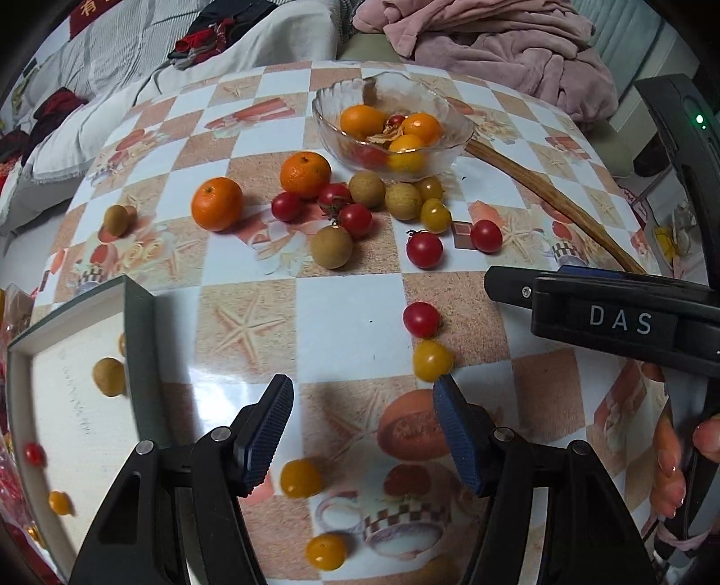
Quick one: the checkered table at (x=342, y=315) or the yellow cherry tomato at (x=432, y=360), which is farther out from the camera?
The checkered table.
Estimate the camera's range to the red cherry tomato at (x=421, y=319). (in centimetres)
About 15.0 centimetres.
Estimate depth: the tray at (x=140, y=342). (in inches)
About 4.9 inches.
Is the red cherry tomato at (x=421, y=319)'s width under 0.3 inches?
Nope.
